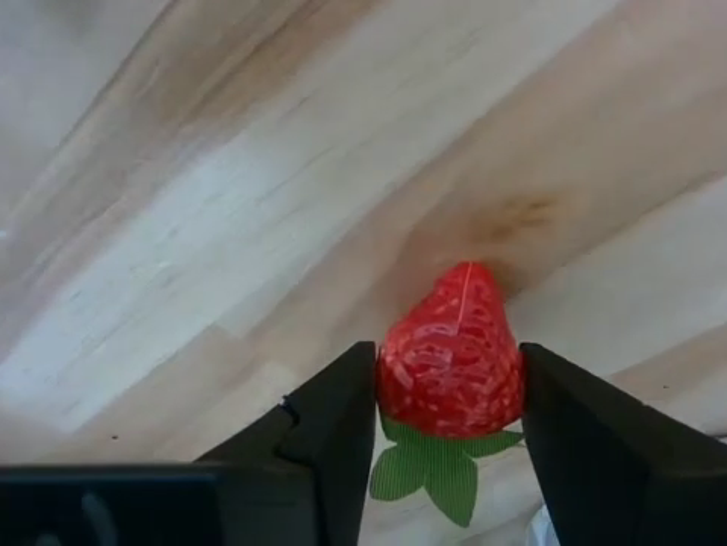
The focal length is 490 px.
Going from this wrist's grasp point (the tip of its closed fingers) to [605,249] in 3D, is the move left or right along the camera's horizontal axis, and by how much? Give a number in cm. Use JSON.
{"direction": "right", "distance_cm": 3.1}

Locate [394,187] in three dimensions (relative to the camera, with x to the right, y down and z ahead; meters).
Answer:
(0.006, -0.015, 0.089)

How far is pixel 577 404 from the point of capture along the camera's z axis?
0.073 metres

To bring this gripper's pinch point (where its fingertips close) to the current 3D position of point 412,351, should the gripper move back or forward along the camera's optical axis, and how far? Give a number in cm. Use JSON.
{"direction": "back", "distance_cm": 2.3}

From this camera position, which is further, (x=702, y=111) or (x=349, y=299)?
(x=349, y=299)

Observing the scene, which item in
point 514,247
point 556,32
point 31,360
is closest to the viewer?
point 556,32

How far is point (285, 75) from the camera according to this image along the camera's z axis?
0.076 metres

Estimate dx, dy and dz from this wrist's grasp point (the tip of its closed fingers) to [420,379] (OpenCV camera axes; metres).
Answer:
(-0.009, -0.002, -0.024)

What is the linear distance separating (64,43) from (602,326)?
0.117 m

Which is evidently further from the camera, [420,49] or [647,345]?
[647,345]

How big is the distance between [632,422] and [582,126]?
0.048 m

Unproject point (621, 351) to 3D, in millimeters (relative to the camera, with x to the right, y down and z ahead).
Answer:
(65, 20, 119)

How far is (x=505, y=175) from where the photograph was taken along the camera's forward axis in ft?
0.283

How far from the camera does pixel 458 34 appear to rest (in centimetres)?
7.1

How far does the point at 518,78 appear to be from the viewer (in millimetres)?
75

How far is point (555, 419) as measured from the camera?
80 millimetres

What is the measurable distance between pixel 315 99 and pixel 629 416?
67 mm

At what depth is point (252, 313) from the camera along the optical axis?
0.111 meters

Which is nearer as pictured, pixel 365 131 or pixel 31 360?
pixel 365 131

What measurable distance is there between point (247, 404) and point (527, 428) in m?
0.076

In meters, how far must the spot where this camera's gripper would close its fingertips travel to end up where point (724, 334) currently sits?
0.071

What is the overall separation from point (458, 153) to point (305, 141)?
0.086 feet

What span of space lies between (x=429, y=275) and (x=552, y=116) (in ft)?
0.128

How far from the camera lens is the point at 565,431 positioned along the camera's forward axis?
7.6cm

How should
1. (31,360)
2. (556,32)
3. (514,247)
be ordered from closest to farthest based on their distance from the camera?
(556,32)
(514,247)
(31,360)

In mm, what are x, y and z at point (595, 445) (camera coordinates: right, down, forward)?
(33, 24, 67)

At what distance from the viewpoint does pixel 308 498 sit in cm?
5.5
